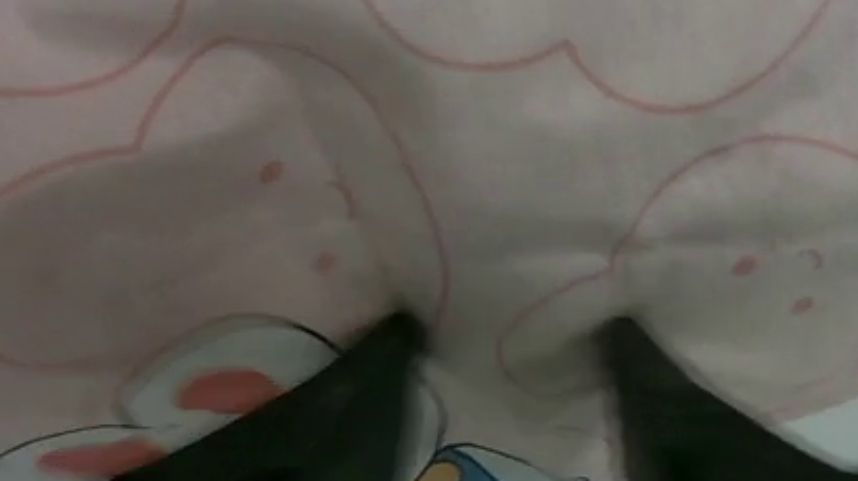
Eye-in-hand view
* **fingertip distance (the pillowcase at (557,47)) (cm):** 5
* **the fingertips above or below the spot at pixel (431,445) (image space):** above
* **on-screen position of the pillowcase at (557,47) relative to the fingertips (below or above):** above
